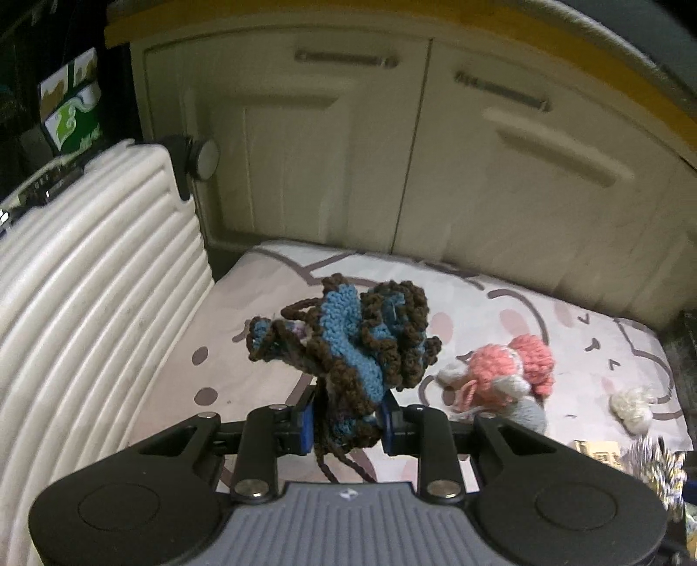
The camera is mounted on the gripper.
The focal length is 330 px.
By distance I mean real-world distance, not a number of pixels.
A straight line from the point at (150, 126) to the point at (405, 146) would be 14in long.
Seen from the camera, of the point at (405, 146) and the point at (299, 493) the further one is the point at (405, 146).
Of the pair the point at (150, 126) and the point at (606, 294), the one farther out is the point at (606, 294).
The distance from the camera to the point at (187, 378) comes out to 12in.
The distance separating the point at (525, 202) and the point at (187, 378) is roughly 17in.
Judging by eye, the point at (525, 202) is 13in from the camera.
